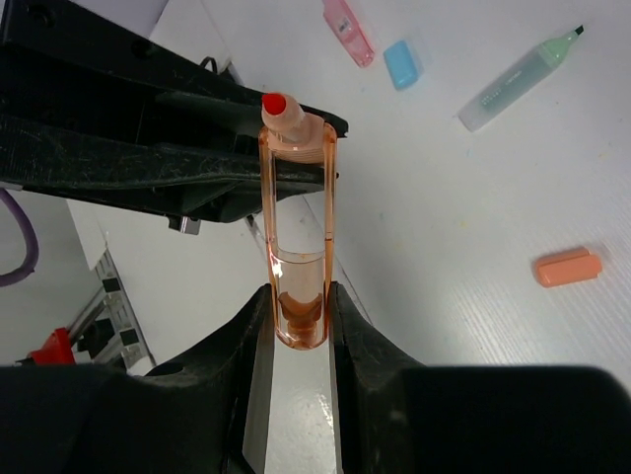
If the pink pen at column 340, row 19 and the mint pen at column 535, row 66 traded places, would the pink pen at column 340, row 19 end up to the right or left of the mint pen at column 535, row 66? Right.
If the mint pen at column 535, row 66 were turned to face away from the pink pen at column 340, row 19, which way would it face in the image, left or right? Right.
